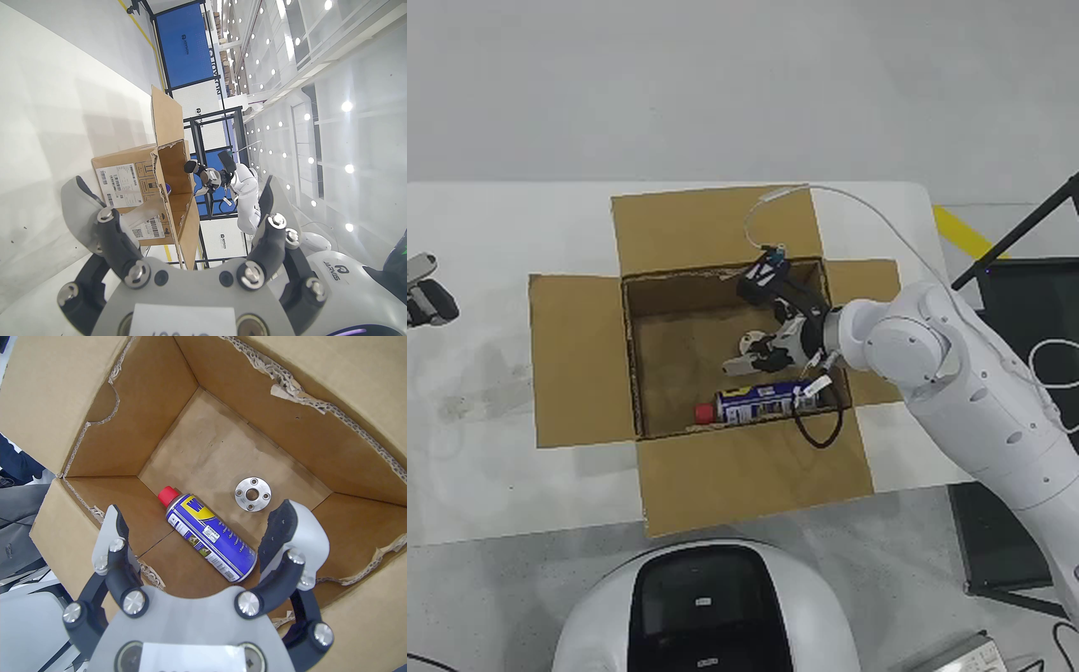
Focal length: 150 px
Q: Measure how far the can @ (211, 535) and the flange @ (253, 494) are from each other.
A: 0.097 metres
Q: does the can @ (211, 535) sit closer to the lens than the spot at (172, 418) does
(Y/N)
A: Y
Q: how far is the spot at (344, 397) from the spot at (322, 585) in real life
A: 0.157 metres
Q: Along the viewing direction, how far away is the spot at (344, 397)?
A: 0.090 metres
